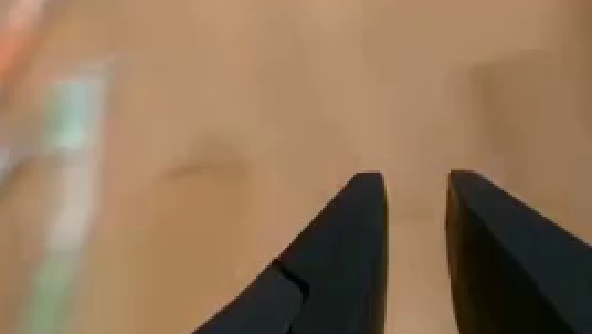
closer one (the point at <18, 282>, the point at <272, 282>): The point at <272, 282>.
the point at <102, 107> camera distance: 30 centimeters.
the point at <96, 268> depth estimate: 28 centimeters.
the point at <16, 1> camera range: 32 centimeters.
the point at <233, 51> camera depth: 29 centimeters.
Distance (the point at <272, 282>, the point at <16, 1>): 28 centimeters.
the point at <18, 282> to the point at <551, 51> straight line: 22 centimeters.
